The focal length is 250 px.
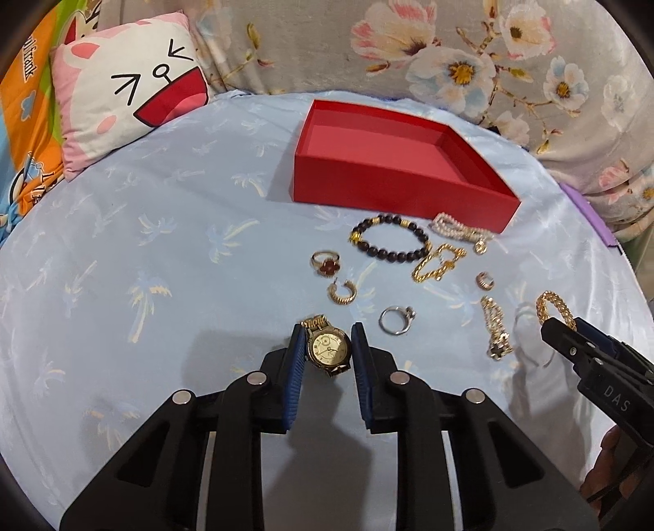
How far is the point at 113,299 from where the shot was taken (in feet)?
0.448

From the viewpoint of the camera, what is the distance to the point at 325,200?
227mm

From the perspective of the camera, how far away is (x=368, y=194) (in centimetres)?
22.0

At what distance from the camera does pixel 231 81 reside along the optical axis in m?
0.466

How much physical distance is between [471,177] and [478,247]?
0.151 metres

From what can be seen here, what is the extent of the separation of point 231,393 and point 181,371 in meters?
0.082

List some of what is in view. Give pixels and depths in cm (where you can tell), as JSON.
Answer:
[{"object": "gold chain", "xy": [437, 264]}, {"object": "gold watch", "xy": [329, 349], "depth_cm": 11.1}, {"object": "red box", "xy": [393, 192], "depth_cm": 21.7}, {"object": "silver ring", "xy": [395, 320]}, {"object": "dark bead bracelet", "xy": [390, 243]}, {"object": "pearl bracelet", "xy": [460, 231]}]

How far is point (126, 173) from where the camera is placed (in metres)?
0.249

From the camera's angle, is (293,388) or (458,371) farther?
(458,371)

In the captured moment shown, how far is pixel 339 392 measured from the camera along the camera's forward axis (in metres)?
0.125

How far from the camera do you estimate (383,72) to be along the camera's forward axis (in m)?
0.438

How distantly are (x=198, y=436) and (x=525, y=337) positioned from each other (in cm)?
22.7

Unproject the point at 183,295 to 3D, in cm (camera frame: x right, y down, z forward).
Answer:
(-9.8, 2.0, 15.1)

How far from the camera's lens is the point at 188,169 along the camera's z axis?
257mm

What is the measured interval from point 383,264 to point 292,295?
0.074 meters

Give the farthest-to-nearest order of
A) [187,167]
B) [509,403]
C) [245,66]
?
[245,66] > [187,167] > [509,403]

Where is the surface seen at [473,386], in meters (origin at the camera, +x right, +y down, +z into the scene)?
(0.095, 0.079, 0.129)

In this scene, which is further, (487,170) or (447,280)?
(487,170)
